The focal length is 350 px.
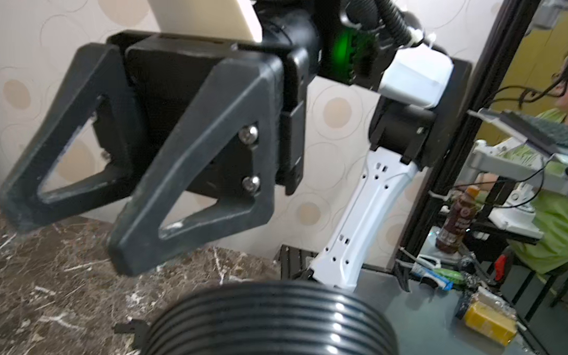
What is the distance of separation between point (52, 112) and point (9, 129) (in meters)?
0.827

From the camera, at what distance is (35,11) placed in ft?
2.277

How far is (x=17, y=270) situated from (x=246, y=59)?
653 mm

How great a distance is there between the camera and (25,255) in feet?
1.972

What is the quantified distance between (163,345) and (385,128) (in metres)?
0.468

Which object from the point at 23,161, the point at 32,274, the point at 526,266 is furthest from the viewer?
the point at 526,266

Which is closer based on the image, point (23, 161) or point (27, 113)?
point (23, 161)

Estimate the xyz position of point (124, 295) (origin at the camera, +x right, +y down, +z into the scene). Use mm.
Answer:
(-280, 195, 576)

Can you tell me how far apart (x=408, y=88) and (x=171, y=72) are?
11.73 inches

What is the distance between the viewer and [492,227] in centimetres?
125.9

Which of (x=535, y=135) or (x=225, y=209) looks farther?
(x=535, y=135)

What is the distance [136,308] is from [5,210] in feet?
1.672

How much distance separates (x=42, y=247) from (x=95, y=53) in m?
0.641

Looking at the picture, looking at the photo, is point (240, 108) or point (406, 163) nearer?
point (240, 108)

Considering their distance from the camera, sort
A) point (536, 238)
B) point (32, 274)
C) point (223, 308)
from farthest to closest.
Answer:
point (536, 238), point (32, 274), point (223, 308)

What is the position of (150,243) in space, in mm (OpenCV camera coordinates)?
(-42, 19, 105)

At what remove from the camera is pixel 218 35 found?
158 mm

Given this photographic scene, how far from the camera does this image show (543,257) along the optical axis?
1.400 metres

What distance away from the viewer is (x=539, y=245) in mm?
1377

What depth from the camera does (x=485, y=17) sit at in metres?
0.703

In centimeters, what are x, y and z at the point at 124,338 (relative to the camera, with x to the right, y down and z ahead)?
(-24.7, 23.3, 50.1)

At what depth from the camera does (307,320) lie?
0.200 feet

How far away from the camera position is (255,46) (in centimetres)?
15.2
